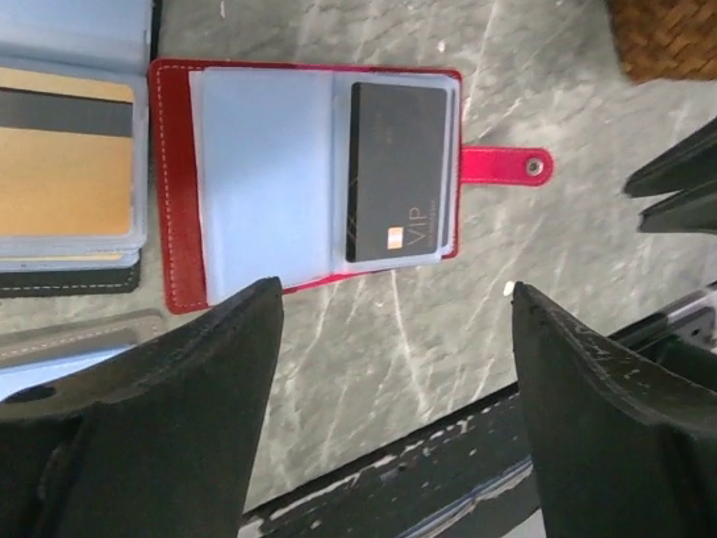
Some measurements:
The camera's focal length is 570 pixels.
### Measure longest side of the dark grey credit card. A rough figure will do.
8 cm

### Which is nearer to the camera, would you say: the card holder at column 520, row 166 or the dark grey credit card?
The dark grey credit card

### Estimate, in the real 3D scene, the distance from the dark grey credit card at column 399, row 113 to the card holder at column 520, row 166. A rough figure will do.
10 cm

